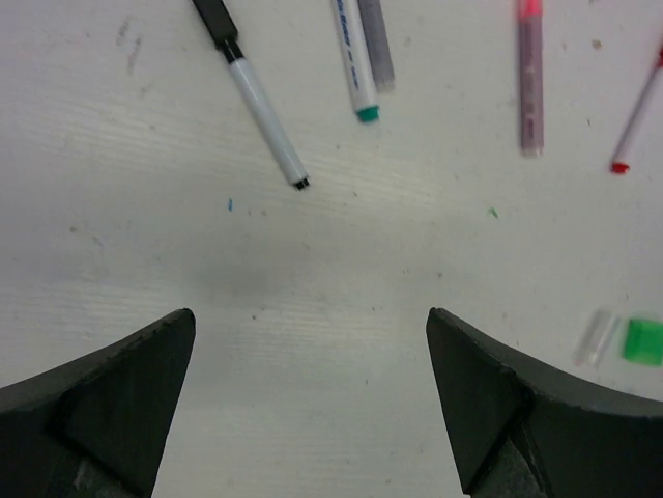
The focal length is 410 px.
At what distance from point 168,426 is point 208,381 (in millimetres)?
108

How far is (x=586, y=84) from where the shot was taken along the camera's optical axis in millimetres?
256

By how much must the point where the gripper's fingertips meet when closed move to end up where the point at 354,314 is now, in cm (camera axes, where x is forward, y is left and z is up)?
(9.4, -1.8, -1.3)

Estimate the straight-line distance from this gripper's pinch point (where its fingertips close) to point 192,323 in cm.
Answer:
4.6

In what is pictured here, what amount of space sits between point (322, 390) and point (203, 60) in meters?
0.195

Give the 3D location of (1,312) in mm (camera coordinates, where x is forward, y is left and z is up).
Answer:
(199, 168, -30)

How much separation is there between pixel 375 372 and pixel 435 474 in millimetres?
90

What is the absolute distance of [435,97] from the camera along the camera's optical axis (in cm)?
23.4

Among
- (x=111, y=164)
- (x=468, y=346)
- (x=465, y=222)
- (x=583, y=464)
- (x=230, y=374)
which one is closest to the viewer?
(x=583, y=464)

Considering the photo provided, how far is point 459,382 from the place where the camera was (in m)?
0.113

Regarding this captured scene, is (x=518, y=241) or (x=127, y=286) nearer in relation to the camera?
(x=127, y=286)

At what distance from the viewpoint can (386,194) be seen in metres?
0.236

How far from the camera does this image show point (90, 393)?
3.23 inches

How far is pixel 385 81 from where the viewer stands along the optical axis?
22.0cm

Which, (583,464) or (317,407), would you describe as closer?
(583,464)

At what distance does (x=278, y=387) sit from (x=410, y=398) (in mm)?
86

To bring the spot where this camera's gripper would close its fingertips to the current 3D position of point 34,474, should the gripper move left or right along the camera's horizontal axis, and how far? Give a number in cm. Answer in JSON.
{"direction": "left", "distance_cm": 4.3}

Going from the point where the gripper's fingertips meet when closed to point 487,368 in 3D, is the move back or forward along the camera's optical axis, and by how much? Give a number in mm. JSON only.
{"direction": "back", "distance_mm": 53}

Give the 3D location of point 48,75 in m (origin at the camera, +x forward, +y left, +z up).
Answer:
(0.189, 0.137, 0.084)

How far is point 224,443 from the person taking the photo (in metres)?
0.235

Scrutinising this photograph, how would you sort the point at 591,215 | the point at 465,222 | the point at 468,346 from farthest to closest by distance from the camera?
the point at 591,215 → the point at 465,222 → the point at 468,346

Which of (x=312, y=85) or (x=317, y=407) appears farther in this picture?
(x=317, y=407)

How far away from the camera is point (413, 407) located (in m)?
0.261

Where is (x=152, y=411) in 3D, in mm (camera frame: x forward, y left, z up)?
(112, 52, -44)

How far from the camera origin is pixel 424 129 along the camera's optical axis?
235 mm

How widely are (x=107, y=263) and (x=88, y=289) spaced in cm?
1.7

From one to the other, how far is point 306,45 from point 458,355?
0.178m
